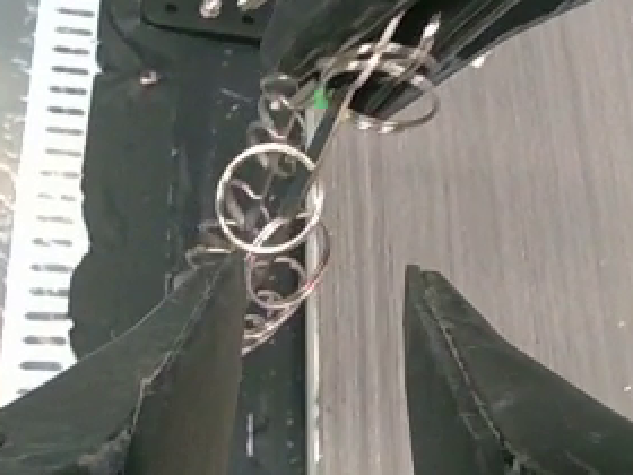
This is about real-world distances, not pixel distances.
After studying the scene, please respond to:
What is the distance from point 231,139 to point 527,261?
0.556 ft

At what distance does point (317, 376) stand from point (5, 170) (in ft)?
0.560

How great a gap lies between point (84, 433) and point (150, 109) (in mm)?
366

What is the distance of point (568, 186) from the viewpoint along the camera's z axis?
19.49 inches

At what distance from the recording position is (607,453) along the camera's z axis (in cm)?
7.2

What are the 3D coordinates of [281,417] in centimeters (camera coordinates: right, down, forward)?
(-1.6, 8.1, 40.7)

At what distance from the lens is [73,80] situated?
1.394ft

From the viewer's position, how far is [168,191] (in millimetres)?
422

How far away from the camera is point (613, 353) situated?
1.541 ft

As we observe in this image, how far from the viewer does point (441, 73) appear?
166 millimetres

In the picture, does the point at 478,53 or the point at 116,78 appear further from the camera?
the point at 116,78

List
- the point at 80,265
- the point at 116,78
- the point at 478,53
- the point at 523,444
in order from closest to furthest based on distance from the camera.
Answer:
the point at 523,444, the point at 478,53, the point at 80,265, the point at 116,78

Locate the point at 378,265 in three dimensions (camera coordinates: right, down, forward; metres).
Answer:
(0.031, 0.014, 0.445)

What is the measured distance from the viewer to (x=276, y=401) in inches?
16.07

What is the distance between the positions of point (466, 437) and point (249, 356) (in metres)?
0.334

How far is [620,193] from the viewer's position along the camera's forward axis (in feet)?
1.655

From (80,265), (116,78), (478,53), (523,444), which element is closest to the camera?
(523,444)

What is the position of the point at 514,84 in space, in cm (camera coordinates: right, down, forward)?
(11.5, -8.9, 50.7)

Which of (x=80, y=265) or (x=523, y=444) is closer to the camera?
(x=523, y=444)

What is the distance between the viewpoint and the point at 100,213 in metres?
0.409

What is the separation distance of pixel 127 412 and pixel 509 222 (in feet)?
1.346

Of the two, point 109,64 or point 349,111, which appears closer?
point 349,111

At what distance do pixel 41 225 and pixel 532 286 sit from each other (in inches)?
9.78
